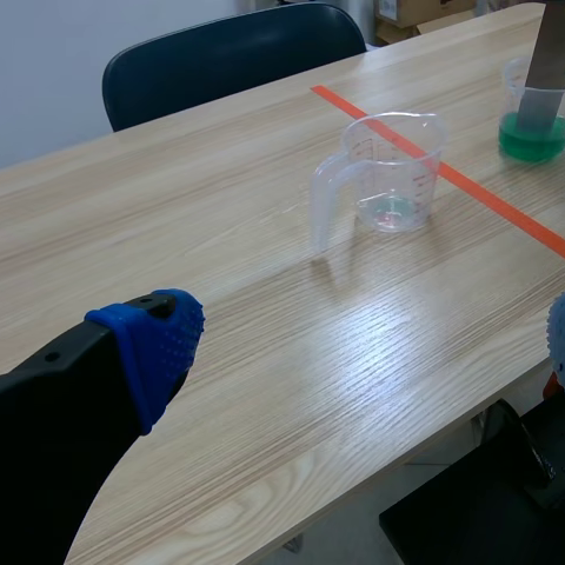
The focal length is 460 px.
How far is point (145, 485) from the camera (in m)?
0.30
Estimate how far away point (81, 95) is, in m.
1.02
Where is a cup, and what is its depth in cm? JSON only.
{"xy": [394, 185], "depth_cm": 40.0}
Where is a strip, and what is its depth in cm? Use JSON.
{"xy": [525, 223], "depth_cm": 44.2}
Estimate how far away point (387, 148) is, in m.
0.45
